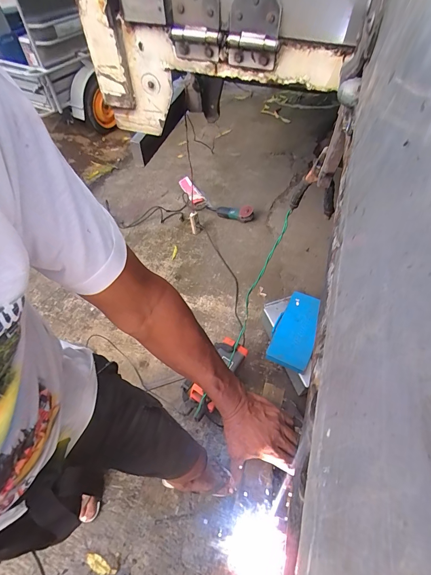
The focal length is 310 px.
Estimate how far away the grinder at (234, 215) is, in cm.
185.3
